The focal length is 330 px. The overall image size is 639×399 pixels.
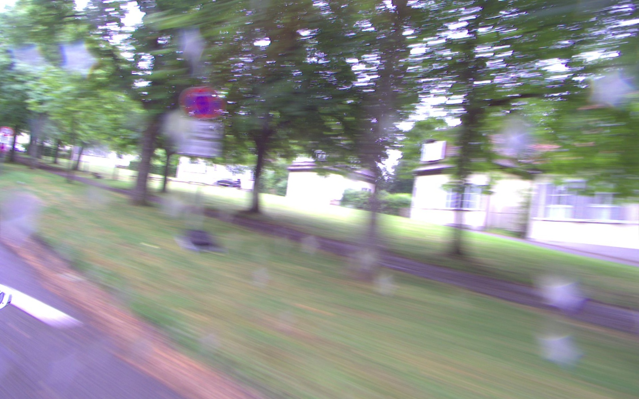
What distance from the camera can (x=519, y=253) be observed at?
1105cm

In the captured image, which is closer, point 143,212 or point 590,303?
point 590,303

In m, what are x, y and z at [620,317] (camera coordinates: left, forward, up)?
(-4.78, 5.24, -1.67)

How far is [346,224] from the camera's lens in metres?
15.4

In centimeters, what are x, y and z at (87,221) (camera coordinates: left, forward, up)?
(552, 778, -31)

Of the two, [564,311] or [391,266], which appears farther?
[391,266]

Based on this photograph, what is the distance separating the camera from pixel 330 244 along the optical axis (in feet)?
30.4

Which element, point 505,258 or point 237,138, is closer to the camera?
point 505,258

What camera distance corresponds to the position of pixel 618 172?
8616mm

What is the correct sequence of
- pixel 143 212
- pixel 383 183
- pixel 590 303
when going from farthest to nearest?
pixel 143 212 > pixel 590 303 > pixel 383 183

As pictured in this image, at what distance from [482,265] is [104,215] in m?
9.95

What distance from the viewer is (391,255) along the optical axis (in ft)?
29.5

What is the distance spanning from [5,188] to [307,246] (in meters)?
15.6

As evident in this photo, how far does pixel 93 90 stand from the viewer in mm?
10879

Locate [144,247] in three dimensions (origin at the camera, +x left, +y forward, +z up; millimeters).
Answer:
(3119, 5806, -664)

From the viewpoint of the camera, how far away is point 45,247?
266 inches

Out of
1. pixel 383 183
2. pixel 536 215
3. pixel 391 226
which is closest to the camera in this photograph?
pixel 383 183

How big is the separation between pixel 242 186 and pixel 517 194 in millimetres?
38055

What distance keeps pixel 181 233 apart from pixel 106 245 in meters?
1.66

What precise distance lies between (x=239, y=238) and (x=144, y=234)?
1.96 metres

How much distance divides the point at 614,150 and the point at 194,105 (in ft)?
34.8

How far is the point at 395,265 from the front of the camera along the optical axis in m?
7.35

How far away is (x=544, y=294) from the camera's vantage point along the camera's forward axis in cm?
620
